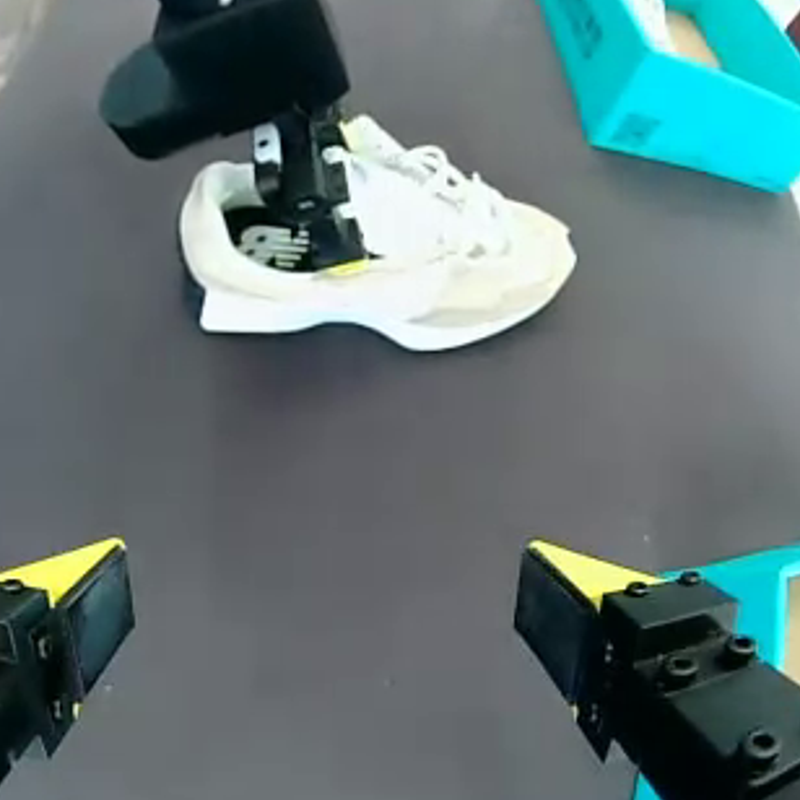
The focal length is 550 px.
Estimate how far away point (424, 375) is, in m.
0.39
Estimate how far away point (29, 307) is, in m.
0.40
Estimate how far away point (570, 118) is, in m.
0.49
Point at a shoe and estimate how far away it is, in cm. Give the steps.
Position in the image: (461, 261)
Edges: (369, 327), (387, 135)
Apparent size = sqrt((387 - 369)^2 + (327 - 135)^2) = 193 px
True size ≈ 13.0 cm
Distance from the camera = focal length * true size / apparent size = 550 * 13.0 / 193 = 37.0 cm
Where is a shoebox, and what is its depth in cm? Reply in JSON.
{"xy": [749, 118], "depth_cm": 39.1}
